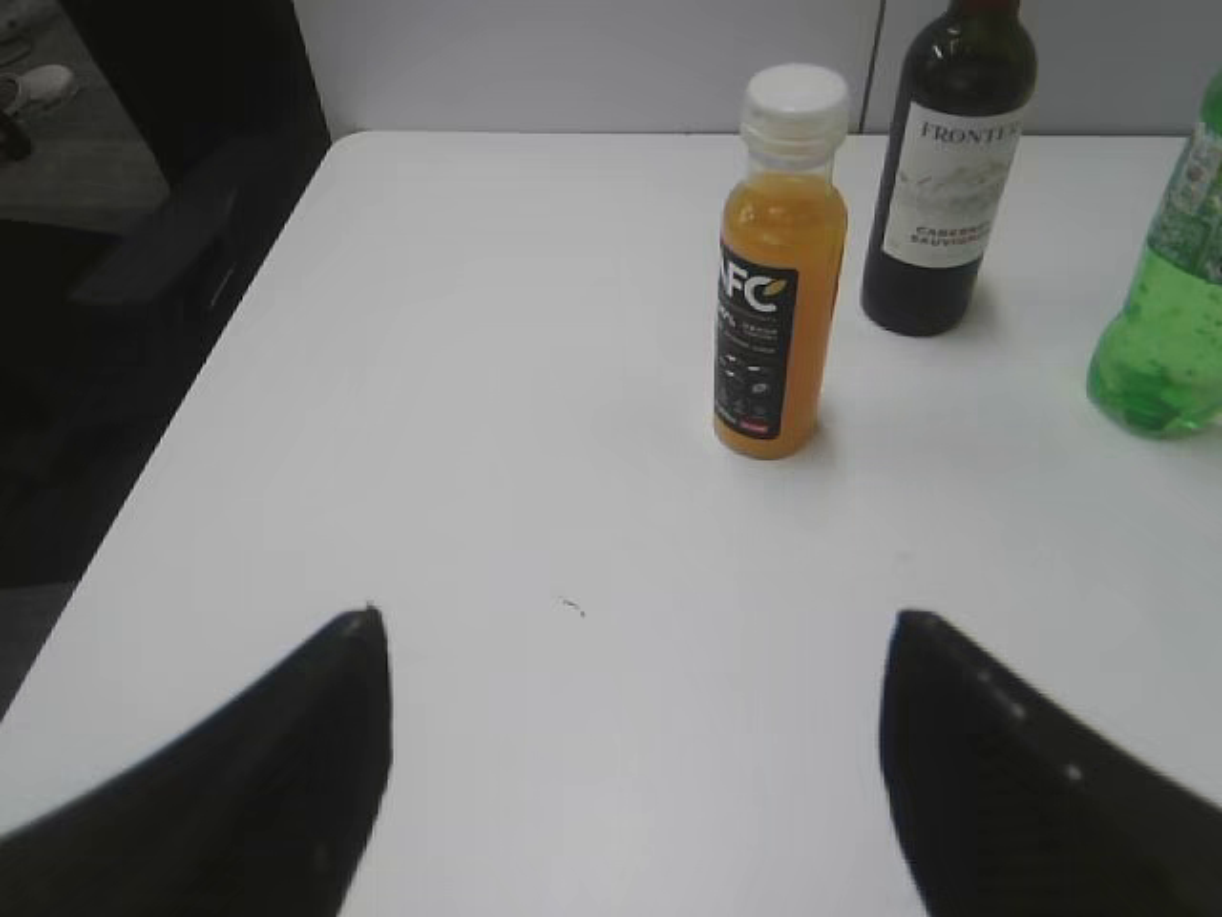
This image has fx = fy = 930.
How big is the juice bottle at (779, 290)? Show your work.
Actual size ≈ 18.7 cm
Edges: (770, 460), (793, 63)
Size in pixels = √((793 - 770)² + (460 - 63)²) = 398 px
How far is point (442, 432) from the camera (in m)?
0.486
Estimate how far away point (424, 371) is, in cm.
51.9
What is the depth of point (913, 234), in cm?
48.7
